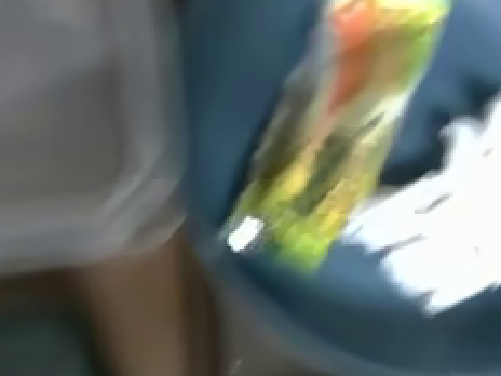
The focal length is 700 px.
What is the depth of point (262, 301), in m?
0.261
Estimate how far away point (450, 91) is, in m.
0.306
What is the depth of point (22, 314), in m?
0.285
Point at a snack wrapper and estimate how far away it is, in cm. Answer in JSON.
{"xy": [355, 78], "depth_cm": 28.5}
